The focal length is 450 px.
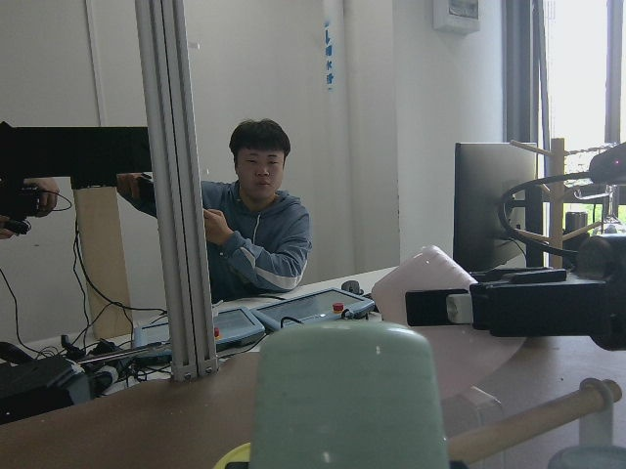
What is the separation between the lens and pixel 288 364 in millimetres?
125

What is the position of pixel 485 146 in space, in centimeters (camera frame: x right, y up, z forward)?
(40.7, 21.6, 107.5)

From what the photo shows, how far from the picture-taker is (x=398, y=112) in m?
2.552

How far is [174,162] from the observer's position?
64.3 cm

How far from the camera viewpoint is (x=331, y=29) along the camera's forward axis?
273.3cm

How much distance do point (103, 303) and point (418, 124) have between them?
2057 mm

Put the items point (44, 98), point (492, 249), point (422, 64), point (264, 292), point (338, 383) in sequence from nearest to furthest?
point (338, 383)
point (492, 249)
point (264, 292)
point (44, 98)
point (422, 64)

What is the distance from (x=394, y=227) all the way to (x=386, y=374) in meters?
2.526

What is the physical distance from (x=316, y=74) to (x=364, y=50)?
38.6cm

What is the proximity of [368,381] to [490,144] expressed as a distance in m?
1.091

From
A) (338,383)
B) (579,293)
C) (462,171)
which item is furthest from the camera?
(462,171)

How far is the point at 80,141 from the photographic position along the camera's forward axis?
3.660 ft

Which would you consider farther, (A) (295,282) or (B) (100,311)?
(A) (295,282)

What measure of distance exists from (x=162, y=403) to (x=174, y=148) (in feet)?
1.161

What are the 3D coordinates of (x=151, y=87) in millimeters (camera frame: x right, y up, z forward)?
(-221, 204, 620)

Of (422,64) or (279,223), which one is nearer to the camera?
(279,223)

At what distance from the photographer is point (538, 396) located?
0.587 meters

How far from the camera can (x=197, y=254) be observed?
2.206 ft

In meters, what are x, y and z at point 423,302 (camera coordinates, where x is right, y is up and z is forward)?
(0.072, -0.043, 0.301)

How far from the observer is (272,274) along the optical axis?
149.6cm

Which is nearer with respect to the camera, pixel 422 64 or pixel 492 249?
pixel 492 249

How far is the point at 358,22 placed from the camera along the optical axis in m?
2.636

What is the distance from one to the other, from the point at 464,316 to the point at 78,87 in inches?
99.71
